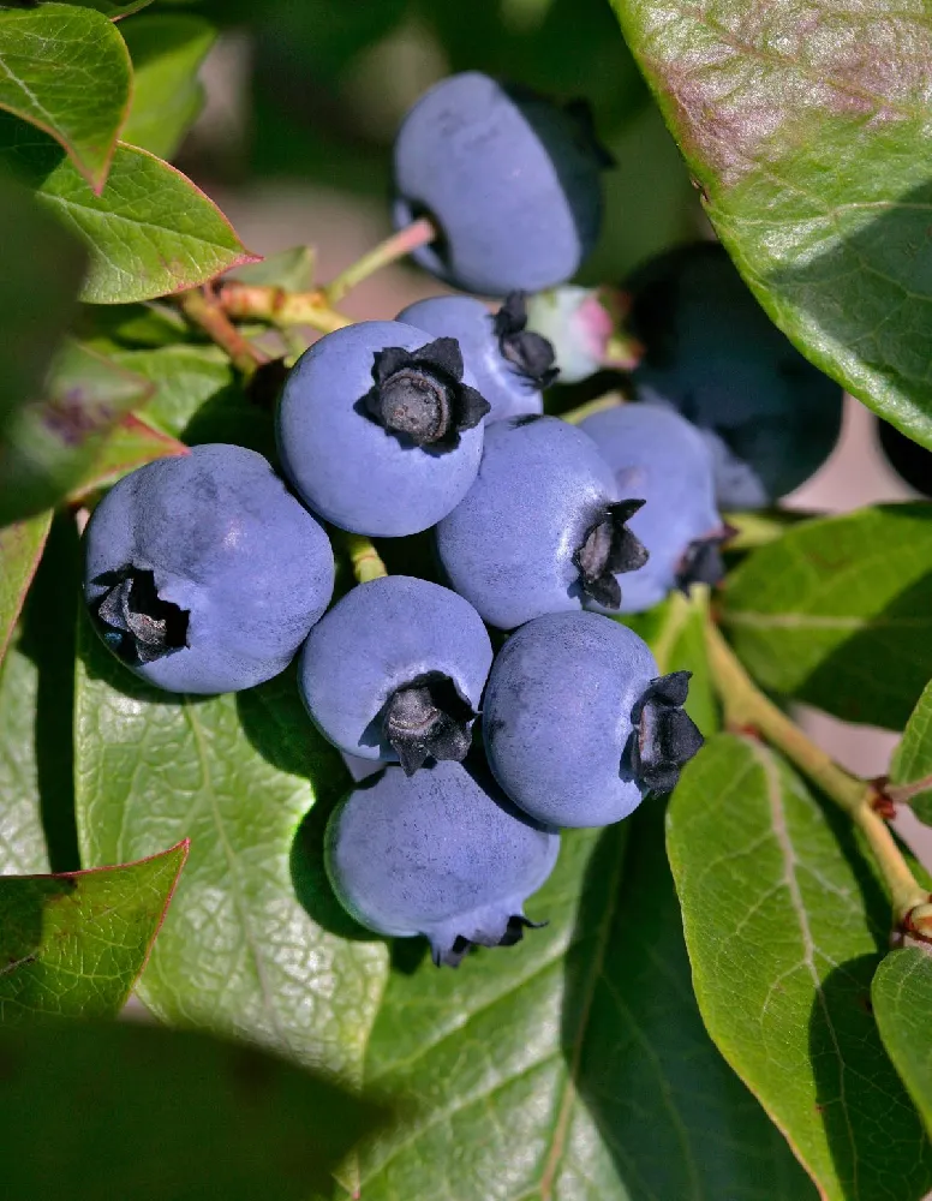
Along the viewing direction, how far away is the blueberry at pixel (733, 375)?

131 millimetres.

does the camera sit more than 190 millimetres from the fruit stem at pixel (816, 769)

No.

Could you tell me how far apart the blueberry at pixel (733, 375) and the green leaf at pixel (231, 861) really are?

49 millimetres.

